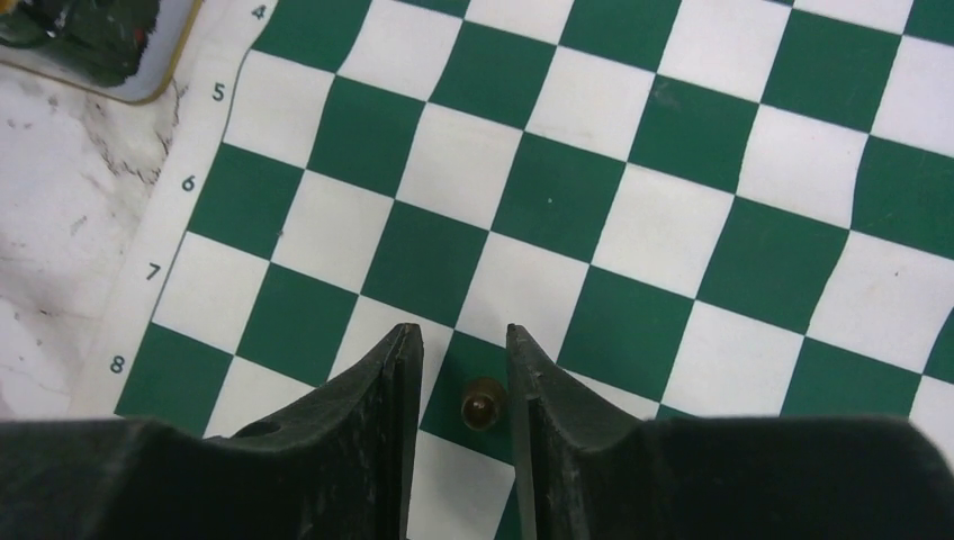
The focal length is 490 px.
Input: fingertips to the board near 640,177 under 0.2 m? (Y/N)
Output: Y
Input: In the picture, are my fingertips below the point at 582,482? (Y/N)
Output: N
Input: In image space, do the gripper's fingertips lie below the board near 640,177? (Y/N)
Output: Y
